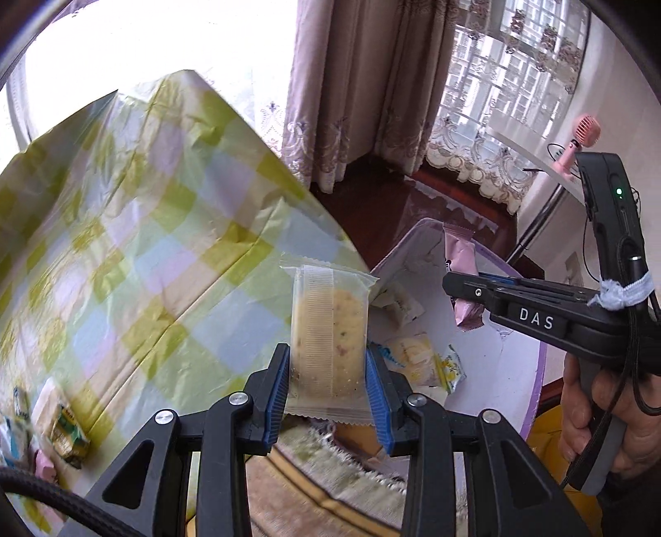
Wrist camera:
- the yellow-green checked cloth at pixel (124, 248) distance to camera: 9 inches
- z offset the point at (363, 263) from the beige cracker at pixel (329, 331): 5 inches
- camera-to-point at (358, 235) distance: 47 inches
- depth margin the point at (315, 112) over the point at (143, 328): 24 inches
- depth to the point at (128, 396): 6 inches
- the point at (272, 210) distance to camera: 9 inches
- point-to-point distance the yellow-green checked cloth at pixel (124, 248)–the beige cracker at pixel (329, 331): 11 inches
